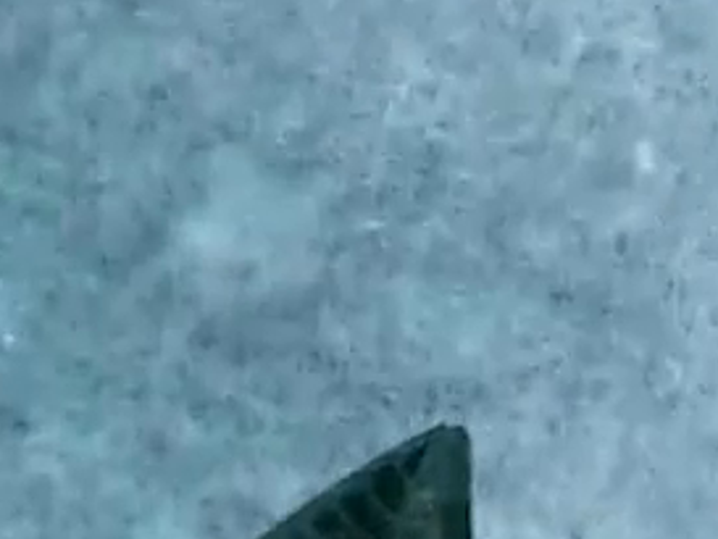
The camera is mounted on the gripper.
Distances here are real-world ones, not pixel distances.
The Euclidean distance from the point at (569, 408) to the point at (695, 290) measures 0.022 m.
Seen from the camera, the point at (532, 537) lies at a depth of 0.147 m.
Along the camera's viewing axis, the point at (569, 408) is 0.147 m out.
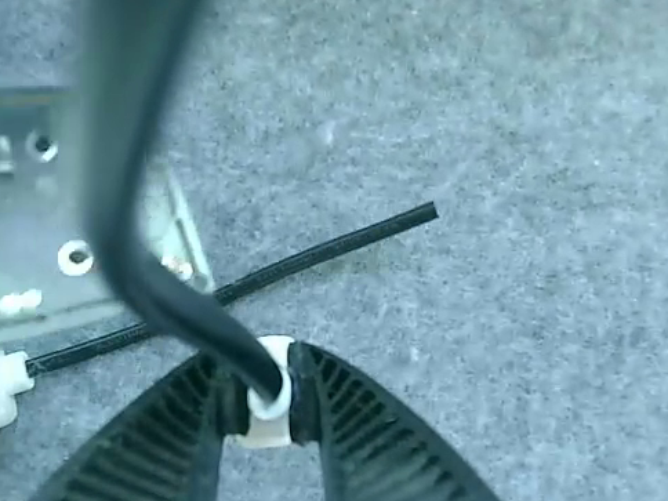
The Euclidean distance from the point at (290, 276) to the point at (421, 18) measures 0.094 m.
Seen from the camera, the point at (290, 276) lies at a depth of 0.192 m.
Along the camera's viewing axis, the point at (395, 329) is 0.192 m out.
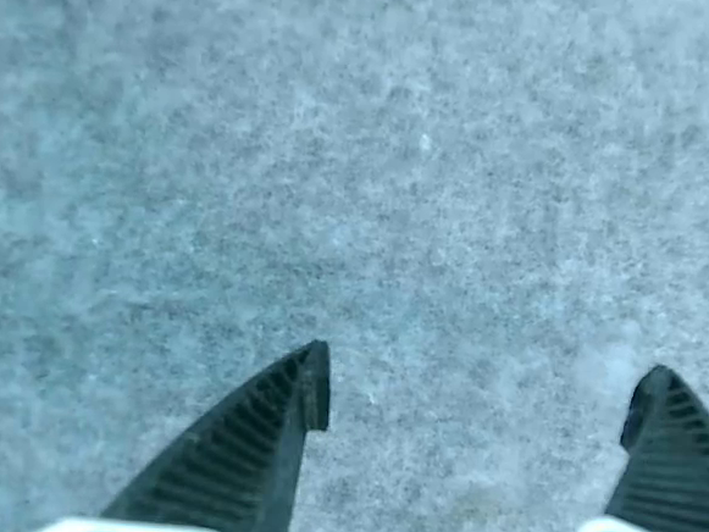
The Euclidean distance from the point at (431, 380) to the point at (411, 508) measures 0.032 m.
Seen from the camera, the point at (162, 496) lies at a depth of 0.083 m.
Along the camera's viewing axis, the point at (284, 104) is 0.133 m out.
